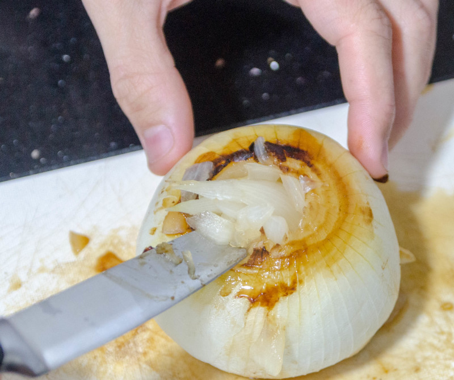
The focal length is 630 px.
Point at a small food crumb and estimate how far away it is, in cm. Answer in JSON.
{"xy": [189, 264], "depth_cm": 20.6}
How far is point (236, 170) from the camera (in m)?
0.231
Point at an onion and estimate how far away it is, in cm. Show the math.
Pixel: (282, 264)
Endpoints: (269, 125), (296, 375)
Apparent span = √((296 - 269)² + (375 - 125)²) = 251 px
True span ≈ 8.7 cm
Distance from the camera = focal length · true span / apparent span = 630 · 8.7 / 251 = 21.8 cm
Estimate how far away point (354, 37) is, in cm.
28.1
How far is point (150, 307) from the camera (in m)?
0.193
